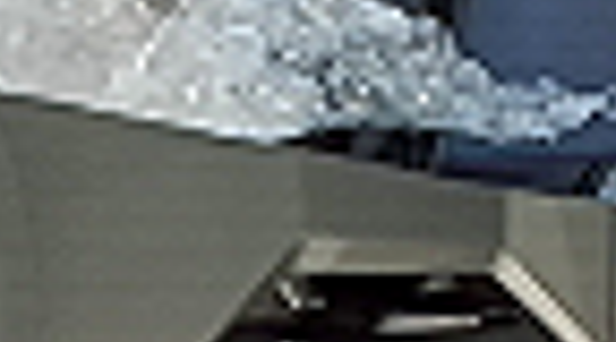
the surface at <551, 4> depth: 18.6 inches
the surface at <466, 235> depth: 10.8 inches
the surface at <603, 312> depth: 13.0 inches
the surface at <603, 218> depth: 13.1 inches
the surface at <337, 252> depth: 8.1 inches
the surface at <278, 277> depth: 7.2 inches
